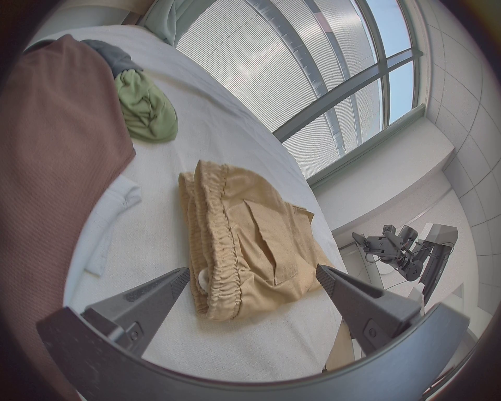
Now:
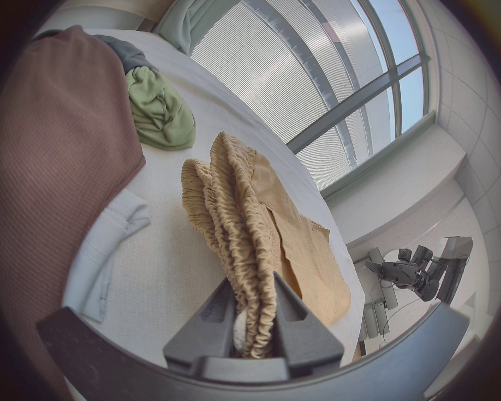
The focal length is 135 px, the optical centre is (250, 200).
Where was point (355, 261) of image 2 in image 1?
[342, 247]
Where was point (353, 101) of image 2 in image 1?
[343, 90]
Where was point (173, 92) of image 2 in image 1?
[157, 91]
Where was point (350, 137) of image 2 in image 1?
[339, 126]
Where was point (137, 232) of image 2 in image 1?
[131, 208]
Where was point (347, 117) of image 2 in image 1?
[336, 106]
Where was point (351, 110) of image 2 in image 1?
[340, 99]
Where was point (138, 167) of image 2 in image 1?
[130, 158]
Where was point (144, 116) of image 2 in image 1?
[132, 115]
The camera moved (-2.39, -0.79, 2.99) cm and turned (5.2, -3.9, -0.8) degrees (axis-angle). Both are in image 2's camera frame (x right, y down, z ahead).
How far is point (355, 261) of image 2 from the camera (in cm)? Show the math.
In image 1: (342, 247)
Lens distortion: too large to triangulate
Estimated depth: about 180.7 cm
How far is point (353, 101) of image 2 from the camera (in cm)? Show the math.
In image 1: (343, 90)
Lens distortion: too large to triangulate
Estimated depth: about 95.6 cm
